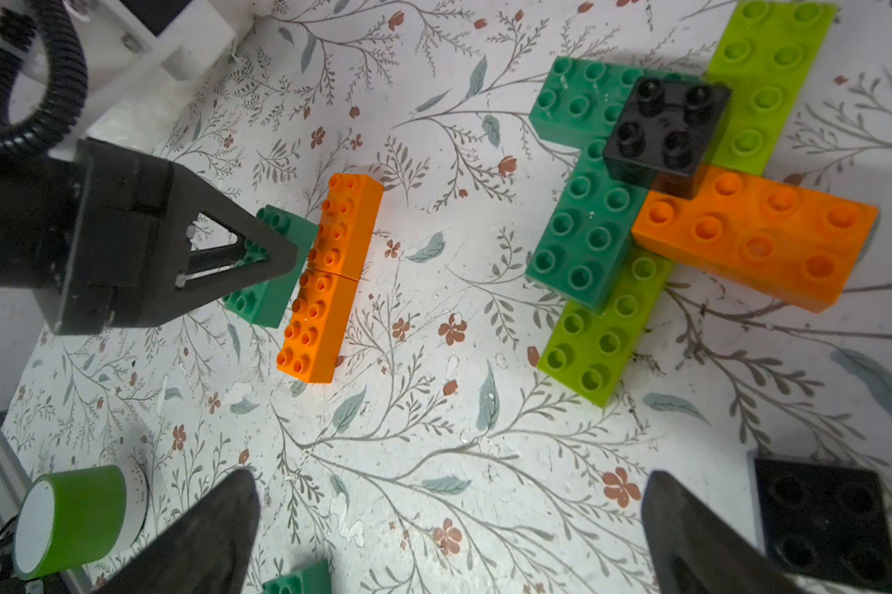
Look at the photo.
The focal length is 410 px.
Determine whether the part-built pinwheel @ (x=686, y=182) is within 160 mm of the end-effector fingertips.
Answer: Yes
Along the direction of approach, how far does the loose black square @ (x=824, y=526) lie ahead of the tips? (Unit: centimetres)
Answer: Approximately 1.9 cm
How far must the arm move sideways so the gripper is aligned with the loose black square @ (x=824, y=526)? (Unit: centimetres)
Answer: Right by 11.8 cm
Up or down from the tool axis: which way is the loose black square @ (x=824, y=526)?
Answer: Down
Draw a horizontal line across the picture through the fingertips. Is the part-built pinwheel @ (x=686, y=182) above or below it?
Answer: Above
